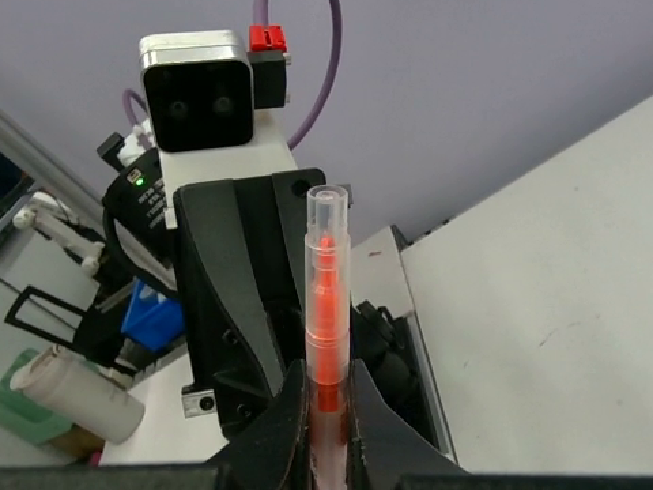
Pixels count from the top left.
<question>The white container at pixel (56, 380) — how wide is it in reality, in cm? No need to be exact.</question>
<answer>around 8 cm</answer>
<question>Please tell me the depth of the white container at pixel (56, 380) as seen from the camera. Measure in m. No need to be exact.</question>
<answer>around 0.79 m</answer>
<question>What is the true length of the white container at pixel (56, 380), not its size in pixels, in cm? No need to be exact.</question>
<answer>around 19 cm</answer>
